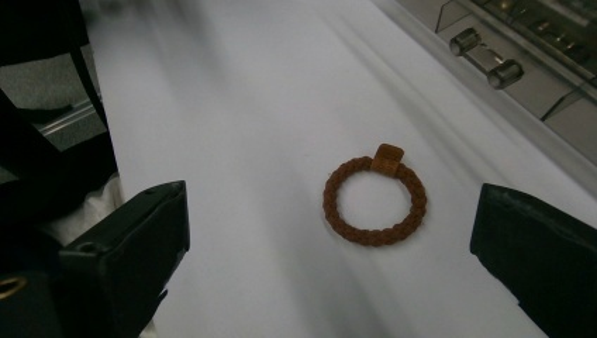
Looking through the camera, the spot at 337,235 is about 16.7 centimetres away.
The depth of the spot at 442,223 is 16.0 centimetres.
In this photo, of the spot at 458,82 and the spot at 524,64, the more distant one is the spot at 458,82.
The scene depth at the spot at 404,290 is 14.9 centimetres.
From the viewpoint of this photo, the spot at 362,240 is 15.7 centimetres away.
From the look of it, the spot at 411,159 is 17.8 centimetres from the camera.
The estimated distance from the spot at 458,82 to the spot at 337,235 is 12.6 centimetres.
The segment joining the spot at 524,64 and the spot at 442,223 has a length of 8.2 centimetres.
